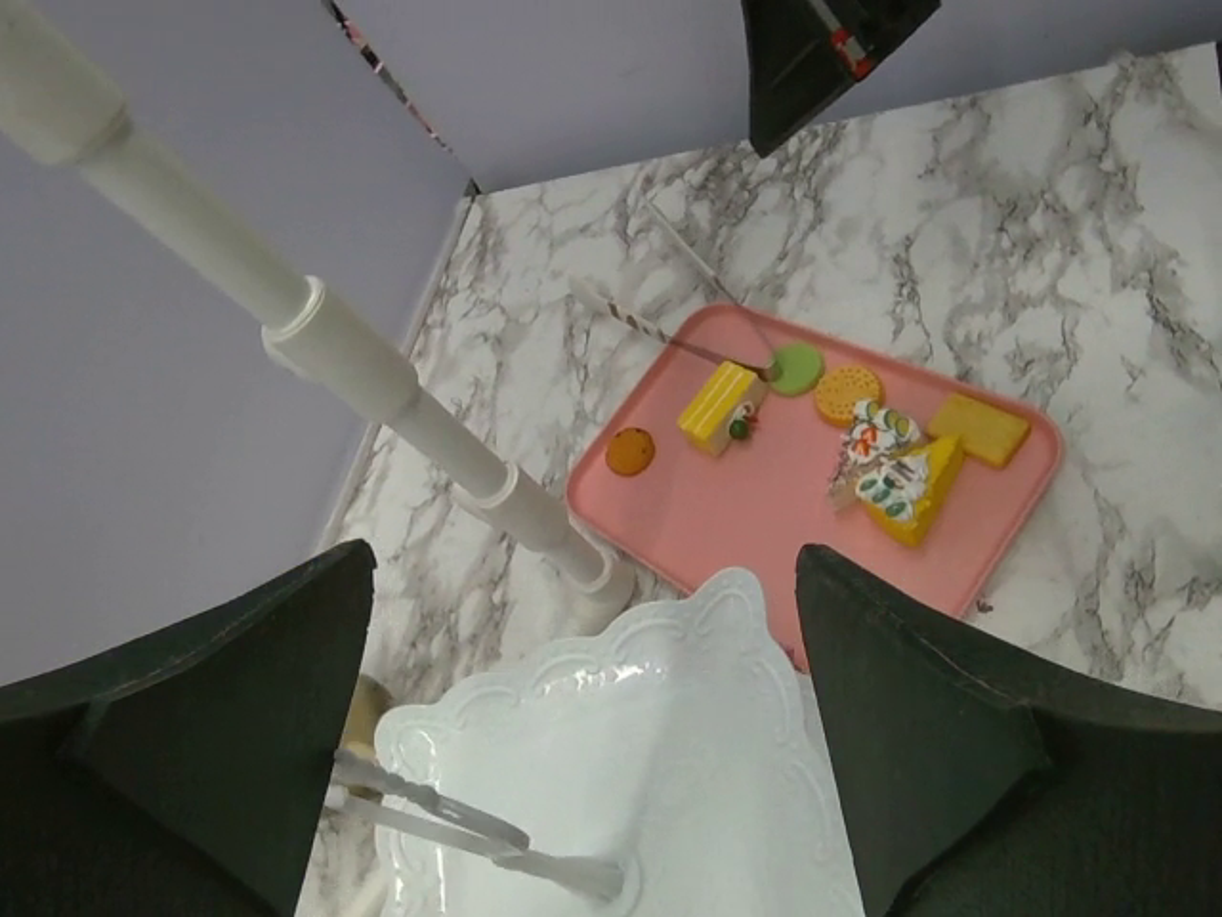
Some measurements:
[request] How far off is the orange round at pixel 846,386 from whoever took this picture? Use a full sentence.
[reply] In this image, the depth of the orange round at pixel 846,386 is roughly 537 mm.
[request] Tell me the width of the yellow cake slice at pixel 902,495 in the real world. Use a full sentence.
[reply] The physical width of the yellow cake slice at pixel 902,495 comes out to 43 mm.
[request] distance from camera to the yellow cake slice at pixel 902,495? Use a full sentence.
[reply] The camera is separated from the yellow cake slice at pixel 902,495 by 454 mm.
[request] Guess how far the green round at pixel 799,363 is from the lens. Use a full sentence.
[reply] The depth of the green round at pixel 799,363 is 569 mm.
